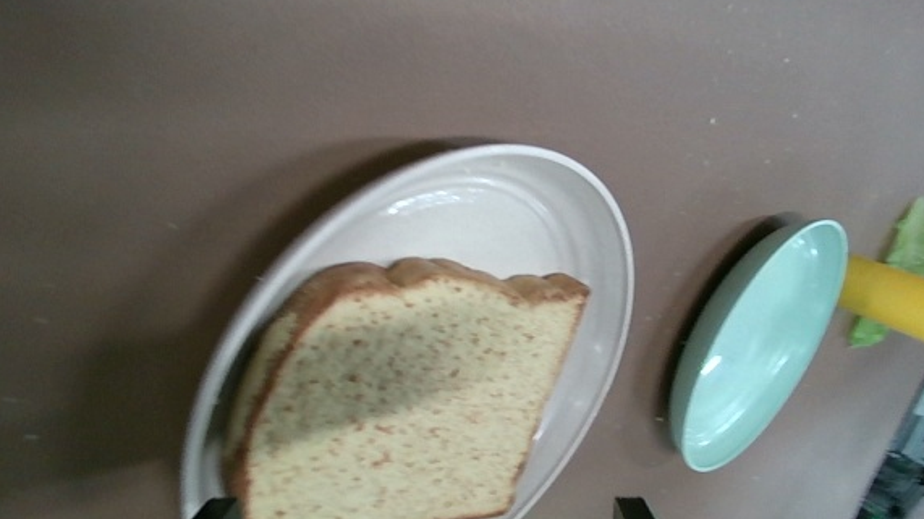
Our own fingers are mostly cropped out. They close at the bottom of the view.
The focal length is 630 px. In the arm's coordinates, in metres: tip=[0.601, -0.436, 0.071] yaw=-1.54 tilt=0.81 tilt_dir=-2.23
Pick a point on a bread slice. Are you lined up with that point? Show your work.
Bread slice: pixel (397, 383)
Spot straight below the gripper: (319, 388)
Offset right in the picture: about 0.029 m
Offset up in the picture: about -0.017 m
Picture right, in the arm's axes = (cos(yaw), sin(yaw)) = (cos(-1.54), sin(-1.54)) = (0.031, -1.000)
Picture up, in the arm's axes = (-sin(yaw), cos(yaw)) = (1.000, 0.031)
Move = offset right * picture right + offset up * picture up = 0.029 * (0.031, -1.000) + (-0.017) * (1.000, 0.031) = (-0.016, -0.030) m
New position = tip + move = (0.601, -0.436) + (-0.016, -0.030) = (0.585, -0.466) m
Length of the move = sqrt((-0.016)^2 + (-0.030)^2) = 0.034 m
Lined up (within 0.02 m)? 0.034 >= 0.02, so no
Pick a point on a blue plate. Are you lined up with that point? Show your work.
Blue plate: pixel (758, 335)
Spot straight below the gripper: (319, 388)
Offset right in the picture: about 0.352 m
Offset up in the picture: about -0.164 m (measured in the arm's xy plane; from this camera angle, the point appears above the landing spot)
Picture right, in the arm's axes = (cos(yaw), sin(yaw)) = (cos(-1.54), sin(-1.54)) = (0.031, -1.000)
Picture up, in the arm's axes = (-sin(yaw), cos(yaw)) = (1.000, 0.031)
Move = offset right * picture right + offset up * picture up = 0.352 * (0.031, -1.000) + (-0.164) * (1.000, 0.031) = (-0.153, -0.357) m
New position = tip + move = (0.601, -0.436) + (-0.153, -0.357) = (0.448, -0.793) m
Length of the move = sqrt((-0.153)^2 + (-0.357)^2) = 0.388 m
Lined up (within 0.02 m)? 0.388 >= 0.02, so no
